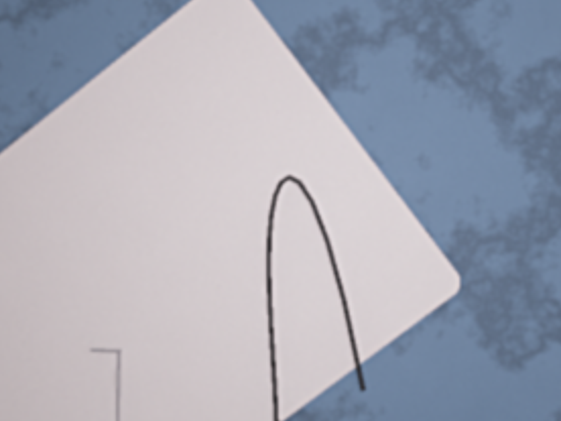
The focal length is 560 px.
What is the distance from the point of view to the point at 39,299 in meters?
0.382

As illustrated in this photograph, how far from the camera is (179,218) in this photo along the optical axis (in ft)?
1.281

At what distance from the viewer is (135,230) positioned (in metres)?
0.388

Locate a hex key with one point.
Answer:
(118, 365)

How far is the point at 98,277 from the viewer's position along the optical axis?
38.5 cm

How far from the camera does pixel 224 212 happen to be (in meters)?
0.392

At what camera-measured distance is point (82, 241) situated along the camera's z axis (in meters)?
0.385

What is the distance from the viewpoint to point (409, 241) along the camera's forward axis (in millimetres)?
399
